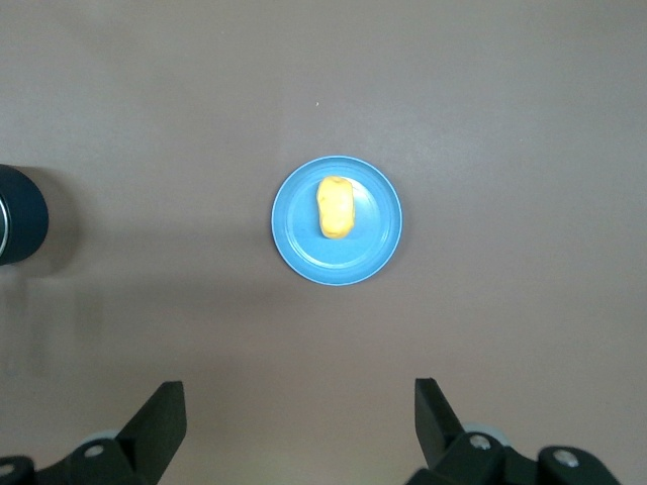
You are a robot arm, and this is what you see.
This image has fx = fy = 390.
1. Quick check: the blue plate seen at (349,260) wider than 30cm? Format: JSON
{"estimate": false}
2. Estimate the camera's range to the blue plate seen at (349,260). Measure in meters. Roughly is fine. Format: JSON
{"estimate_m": 0.61}
